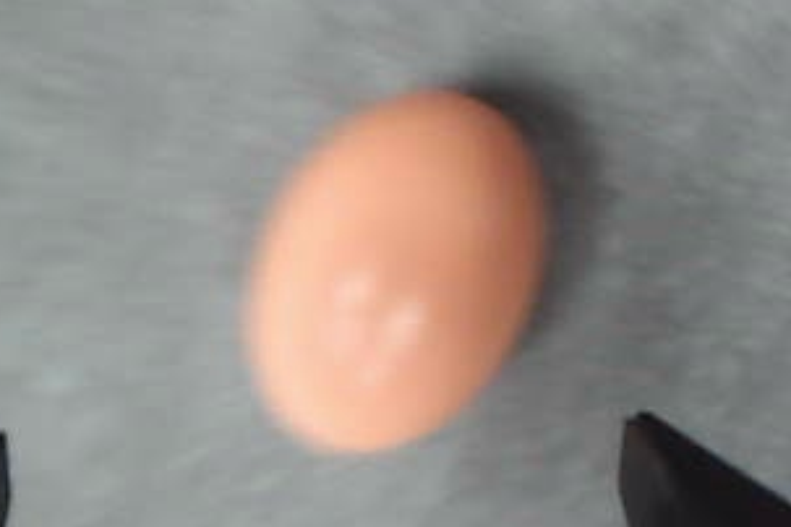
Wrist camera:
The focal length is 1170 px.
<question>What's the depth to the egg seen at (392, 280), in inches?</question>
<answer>Around 6.8 inches</answer>
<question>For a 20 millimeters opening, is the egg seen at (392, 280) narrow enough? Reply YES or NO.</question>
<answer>NO</answer>
